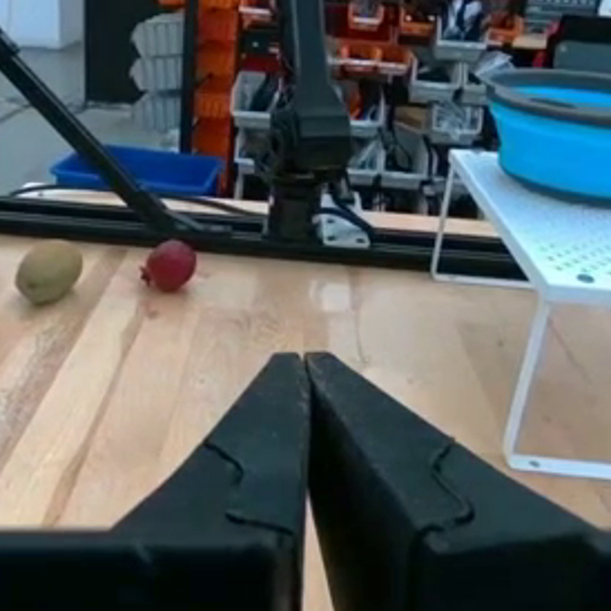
Question: The kiwi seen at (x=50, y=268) sits toward which compass direction, east or west, if this photo was taken with the camera level and looking north?
Answer: west

Question: Which half of a mirrored copy of this photo contains the kiwi, right or left?
Answer: right

